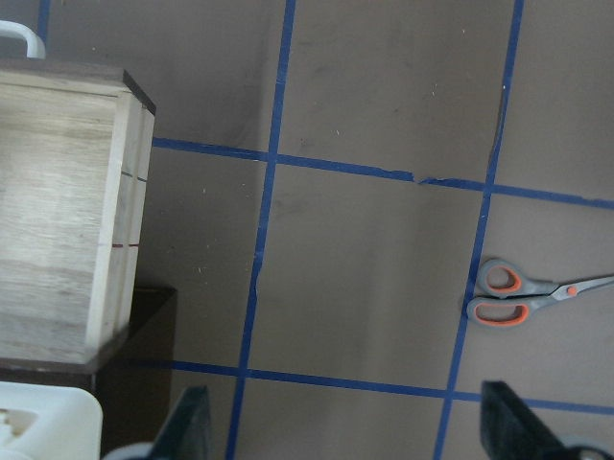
| point 458,354 camera depth | 50.4 centimeters |
| viewer distance to point 374,321 | 49.4 centimeters |
| can see the drawer | 1 |
